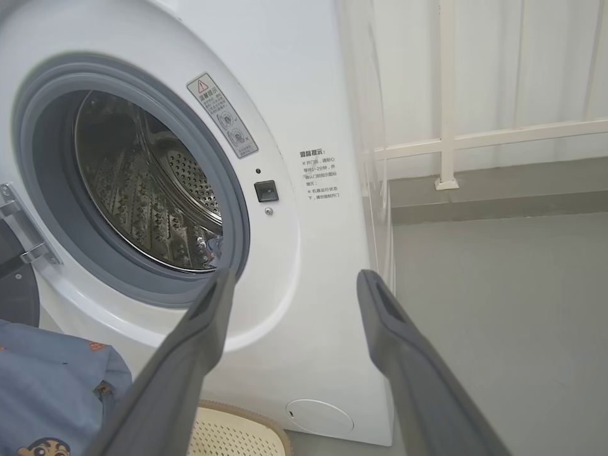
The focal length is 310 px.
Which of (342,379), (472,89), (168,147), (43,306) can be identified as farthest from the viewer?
(472,89)

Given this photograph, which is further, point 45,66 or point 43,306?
point 43,306

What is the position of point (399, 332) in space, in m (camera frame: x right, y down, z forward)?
(0.023, 0.026, 0.075)

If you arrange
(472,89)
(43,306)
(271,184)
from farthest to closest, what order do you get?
(472,89), (43,306), (271,184)

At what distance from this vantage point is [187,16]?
24.5cm

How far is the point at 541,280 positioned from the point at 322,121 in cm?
76.5

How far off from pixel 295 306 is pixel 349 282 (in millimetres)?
76

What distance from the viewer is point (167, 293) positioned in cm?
45.4

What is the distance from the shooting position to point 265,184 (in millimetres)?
316

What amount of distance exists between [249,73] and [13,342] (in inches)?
12.29

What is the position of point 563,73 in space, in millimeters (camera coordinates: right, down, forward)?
(753, -449, 942)

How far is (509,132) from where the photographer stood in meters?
1.03

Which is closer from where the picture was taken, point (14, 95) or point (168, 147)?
point (14, 95)

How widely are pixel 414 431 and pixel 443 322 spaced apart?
0.72 m

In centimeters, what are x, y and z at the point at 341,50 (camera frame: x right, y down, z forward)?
(2.6, -12.8, 23.5)

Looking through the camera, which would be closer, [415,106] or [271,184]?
[271,184]

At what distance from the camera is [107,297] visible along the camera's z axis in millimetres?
487

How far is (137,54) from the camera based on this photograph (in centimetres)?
28.7

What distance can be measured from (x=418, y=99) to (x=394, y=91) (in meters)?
0.09

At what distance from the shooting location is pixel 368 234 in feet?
1.01

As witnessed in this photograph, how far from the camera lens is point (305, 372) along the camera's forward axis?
420 mm

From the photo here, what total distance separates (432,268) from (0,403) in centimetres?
89.6

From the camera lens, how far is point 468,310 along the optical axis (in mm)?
713
